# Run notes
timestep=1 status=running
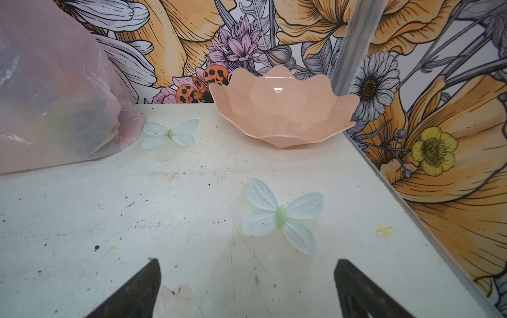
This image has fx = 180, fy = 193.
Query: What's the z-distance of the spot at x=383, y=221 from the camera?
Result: around 0.222 m
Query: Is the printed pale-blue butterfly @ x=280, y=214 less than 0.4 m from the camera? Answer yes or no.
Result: yes
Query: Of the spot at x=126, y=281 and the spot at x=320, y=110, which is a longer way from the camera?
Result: the spot at x=320, y=110
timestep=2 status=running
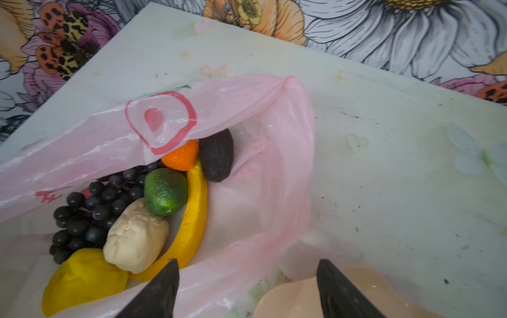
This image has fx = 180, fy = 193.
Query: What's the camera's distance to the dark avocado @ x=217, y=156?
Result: around 0.252 m
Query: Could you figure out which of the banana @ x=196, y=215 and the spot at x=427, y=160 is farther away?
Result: the spot at x=427, y=160
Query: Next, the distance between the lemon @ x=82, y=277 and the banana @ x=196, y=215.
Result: around 0.131 m
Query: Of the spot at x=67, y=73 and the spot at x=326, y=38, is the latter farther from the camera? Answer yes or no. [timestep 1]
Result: yes
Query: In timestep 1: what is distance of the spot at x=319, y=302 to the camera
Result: around 0.163 m
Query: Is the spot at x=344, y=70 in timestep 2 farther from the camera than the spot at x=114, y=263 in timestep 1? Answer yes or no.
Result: yes
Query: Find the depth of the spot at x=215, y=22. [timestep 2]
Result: around 0.431 m
